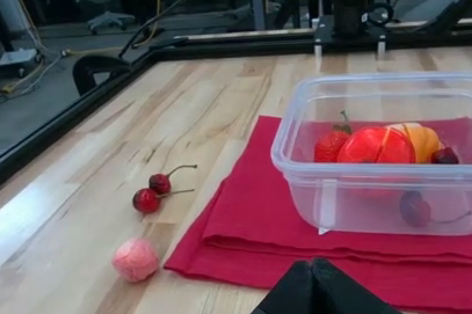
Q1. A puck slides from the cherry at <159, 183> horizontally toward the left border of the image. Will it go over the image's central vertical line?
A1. no

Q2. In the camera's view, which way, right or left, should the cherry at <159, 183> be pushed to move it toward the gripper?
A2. right

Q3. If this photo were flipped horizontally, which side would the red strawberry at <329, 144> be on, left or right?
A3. left

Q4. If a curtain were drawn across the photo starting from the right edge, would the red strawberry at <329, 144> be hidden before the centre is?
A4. yes

